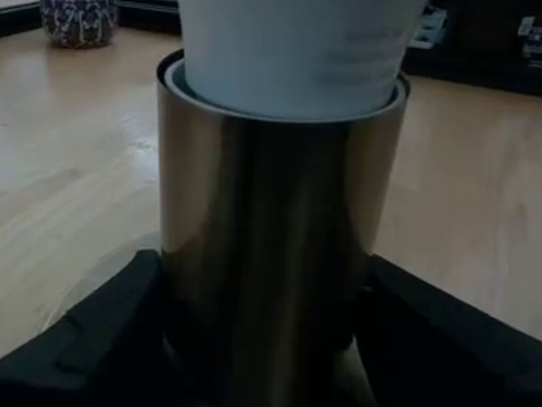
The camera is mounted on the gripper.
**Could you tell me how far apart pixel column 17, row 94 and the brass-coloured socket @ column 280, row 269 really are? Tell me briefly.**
About 0.261 m.

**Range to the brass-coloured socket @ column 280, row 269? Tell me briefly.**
Roughly 0.083 m from the viewpoint.

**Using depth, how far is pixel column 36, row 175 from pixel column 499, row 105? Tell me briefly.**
About 0.295 m apart.

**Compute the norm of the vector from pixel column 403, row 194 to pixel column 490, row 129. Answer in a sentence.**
They're about 0.114 m apart.

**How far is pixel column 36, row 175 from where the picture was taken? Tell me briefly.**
Around 0.203 m.

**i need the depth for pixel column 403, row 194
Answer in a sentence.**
The camera is 0.224 m from pixel column 403, row 194.

